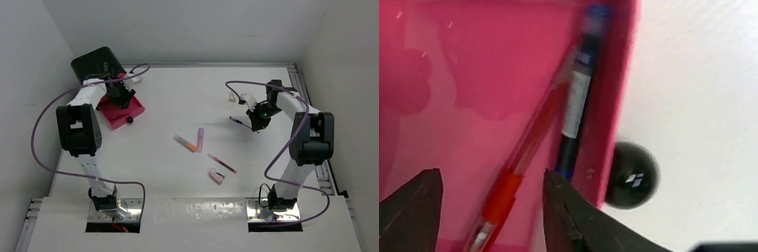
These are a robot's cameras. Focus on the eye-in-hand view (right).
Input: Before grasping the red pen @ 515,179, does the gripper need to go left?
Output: no
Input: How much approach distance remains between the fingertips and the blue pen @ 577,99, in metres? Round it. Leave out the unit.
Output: 0.05
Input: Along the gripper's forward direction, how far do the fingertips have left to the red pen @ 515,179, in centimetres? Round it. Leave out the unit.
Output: 4
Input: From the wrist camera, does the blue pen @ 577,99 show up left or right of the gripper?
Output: right
